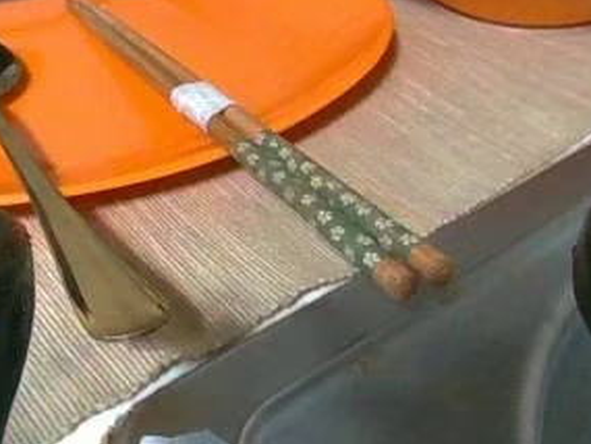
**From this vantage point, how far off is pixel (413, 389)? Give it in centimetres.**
18.7 cm

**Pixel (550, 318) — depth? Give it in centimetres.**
21.2 cm

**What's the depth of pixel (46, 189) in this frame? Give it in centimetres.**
22.3 cm

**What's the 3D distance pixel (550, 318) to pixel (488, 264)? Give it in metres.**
0.020 m

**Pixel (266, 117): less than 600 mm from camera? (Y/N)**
Y

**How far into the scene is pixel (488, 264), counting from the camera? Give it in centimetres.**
21.8 cm

